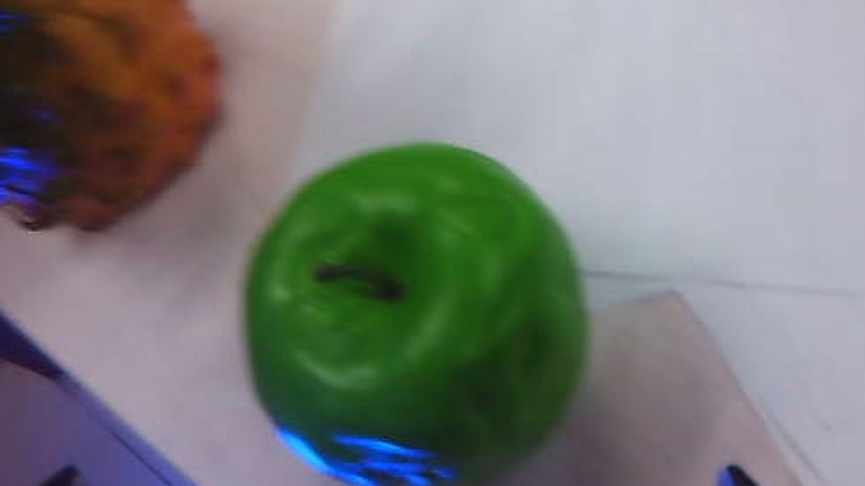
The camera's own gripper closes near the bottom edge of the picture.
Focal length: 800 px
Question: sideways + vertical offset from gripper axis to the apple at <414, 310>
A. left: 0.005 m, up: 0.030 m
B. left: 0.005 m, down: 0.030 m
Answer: B.

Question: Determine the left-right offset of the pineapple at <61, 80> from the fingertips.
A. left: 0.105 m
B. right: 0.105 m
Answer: A.

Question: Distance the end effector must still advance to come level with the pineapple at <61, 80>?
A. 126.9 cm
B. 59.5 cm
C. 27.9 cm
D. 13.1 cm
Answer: D.

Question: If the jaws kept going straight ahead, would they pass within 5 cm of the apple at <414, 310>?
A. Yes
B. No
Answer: A.

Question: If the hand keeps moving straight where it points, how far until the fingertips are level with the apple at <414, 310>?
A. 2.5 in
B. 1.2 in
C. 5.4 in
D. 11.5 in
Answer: A.

